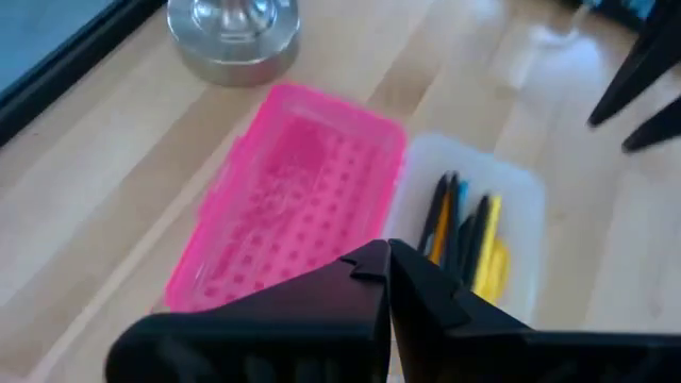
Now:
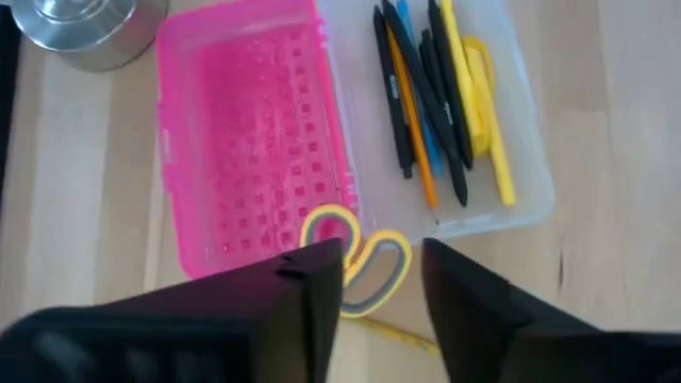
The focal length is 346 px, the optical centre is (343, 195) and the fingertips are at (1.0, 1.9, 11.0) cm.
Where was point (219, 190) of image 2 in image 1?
[237, 234]
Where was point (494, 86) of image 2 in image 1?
[502, 290]
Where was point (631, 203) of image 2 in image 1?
out of view
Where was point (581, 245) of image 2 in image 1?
out of view
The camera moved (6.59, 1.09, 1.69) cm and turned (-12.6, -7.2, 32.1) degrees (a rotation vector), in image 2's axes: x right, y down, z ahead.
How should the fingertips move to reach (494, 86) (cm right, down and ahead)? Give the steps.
In image 1: (502, 290)
Lens distortion: small
With the camera's turn undone = (502, 290) rotated by (12.6, 7.2, -32.1) degrees = (562, 103)
Shift in x = 562 − 494 = 68 px
Pixels from centre = 562 − 343 = 219 px
Depth = (focal length × move right − pixels from centre × move ahead) / shift = (346 × 6.59 − 219 × 1.69) / 68 = (2280.14 − 370.11) / 68 = 1910.03 / 68 = 28.1 cm
Right of the camera = (x − centre x) × depth / focal length = (494 − 343) × 28.1 / 346 = 12.3 cm
Down from the camera = (y − centre y) × depth / focal length = (86 − 195) × 28.1 / 346 = -8.9 cm
From the fingertips = (right, down, depth) − fingertips = (12.3, -8.9, 28.1) − (1.0, 1.9, 11.0) = (11.3, -10.8, 17.1) cm
Between the fingers? no
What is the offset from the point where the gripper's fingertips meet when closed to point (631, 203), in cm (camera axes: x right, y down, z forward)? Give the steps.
In image 1: out of view, so can't triangulate
Depth ≈ 25.2 cm
Right of the camera ≈ 21.3 cm
Down from the camera ≈ 0.6 cm
From the fingertips = (right, down, depth) − fingertips = (21.3, 0.6, 25.2) − (1.0, 1.9, 11.0) = (20.3, -1.3, 14.2) cm
Between the fingers? no
